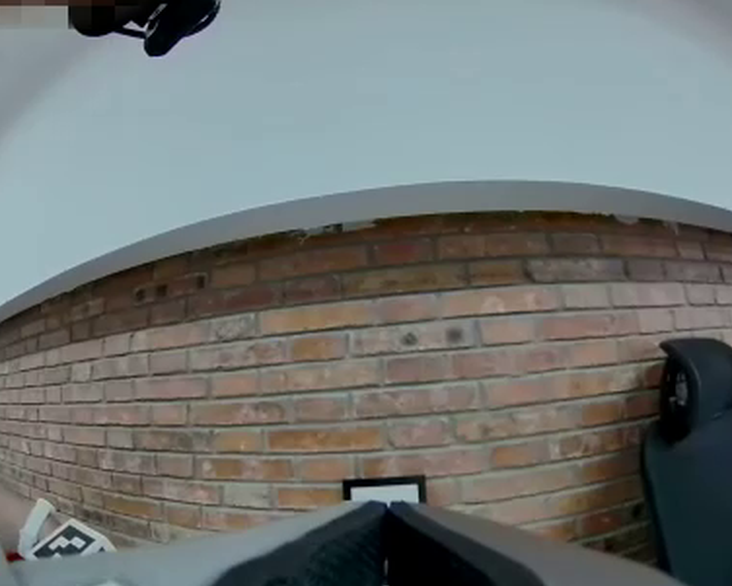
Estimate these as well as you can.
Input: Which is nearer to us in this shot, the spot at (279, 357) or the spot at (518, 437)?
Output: the spot at (518, 437)
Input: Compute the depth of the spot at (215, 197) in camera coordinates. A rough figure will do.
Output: roughly 52 cm
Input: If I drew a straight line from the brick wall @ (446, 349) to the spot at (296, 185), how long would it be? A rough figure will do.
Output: roughly 39 cm
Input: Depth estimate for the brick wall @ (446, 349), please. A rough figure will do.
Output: roughly 52 cm
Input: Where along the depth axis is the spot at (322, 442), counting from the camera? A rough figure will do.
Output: roughly 50 cm
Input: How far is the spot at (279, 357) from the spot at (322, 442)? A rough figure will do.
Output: roughly 19 cm
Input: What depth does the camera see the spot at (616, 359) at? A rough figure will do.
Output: roughly 47 cm
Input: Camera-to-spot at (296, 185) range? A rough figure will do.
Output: roughly 49 cm
